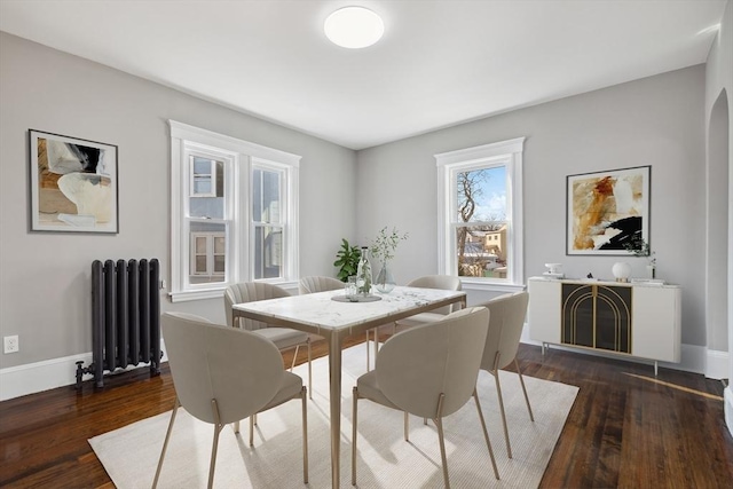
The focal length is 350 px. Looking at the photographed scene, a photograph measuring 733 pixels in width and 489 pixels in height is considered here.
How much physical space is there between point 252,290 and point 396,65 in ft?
7.51

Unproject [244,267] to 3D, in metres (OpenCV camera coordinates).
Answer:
(-1.45, 0.27, 4.16)

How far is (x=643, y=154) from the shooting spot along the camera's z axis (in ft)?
11.2

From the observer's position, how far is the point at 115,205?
317cm

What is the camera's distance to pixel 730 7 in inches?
89.0

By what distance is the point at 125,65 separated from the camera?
312 cm

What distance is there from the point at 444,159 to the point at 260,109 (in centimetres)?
245

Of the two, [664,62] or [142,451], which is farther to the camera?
[664,62]

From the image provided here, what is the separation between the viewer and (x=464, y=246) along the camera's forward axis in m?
4.74

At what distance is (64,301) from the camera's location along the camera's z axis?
2902mm

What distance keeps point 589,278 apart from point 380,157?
10.9 ft

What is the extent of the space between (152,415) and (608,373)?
12.2 feet

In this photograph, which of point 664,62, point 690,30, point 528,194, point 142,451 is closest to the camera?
point 142,451

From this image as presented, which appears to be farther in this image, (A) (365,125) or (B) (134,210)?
(A) (365,125)

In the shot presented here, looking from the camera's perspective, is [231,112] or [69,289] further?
[231,112]

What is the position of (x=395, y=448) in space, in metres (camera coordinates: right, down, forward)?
(0.17, 1.16, 1.98)

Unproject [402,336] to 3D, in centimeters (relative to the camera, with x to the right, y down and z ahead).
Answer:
(15, 37, 143)

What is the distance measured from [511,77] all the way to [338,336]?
3.08m

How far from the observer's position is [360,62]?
9.98 ft

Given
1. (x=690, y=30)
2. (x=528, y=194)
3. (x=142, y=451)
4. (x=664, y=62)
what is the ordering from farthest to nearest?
1. (x=528, y=194)
2. (x=664, y=62)
3. (x=690, y=30)
4. (x=142, y=451)

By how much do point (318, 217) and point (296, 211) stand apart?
1.50 ft

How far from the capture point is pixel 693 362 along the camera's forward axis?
313 centimetres

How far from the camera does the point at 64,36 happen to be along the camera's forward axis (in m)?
2.67
